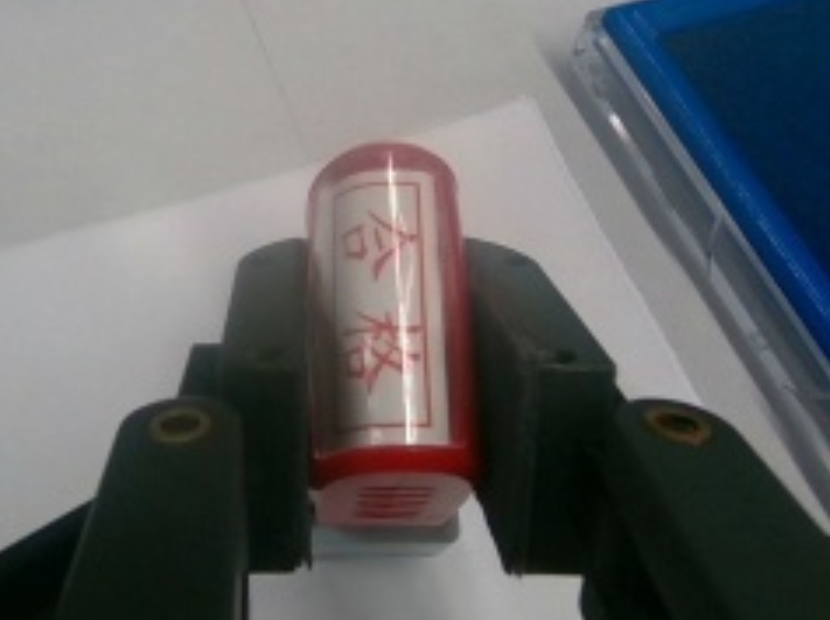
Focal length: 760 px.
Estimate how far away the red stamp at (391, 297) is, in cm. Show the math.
True size ≈ 4.3 cm
Edges: (388, 144), (396, 523)
Size in pixels = √((396 - 388)² + (523 - 144)²) = 379 px
Depth = focal length · true size / size in pixels = 760 · 4.3 / 379 = 8.6 cm
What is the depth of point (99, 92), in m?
0.167
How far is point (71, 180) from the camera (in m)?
0.157
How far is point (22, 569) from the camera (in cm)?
6.2
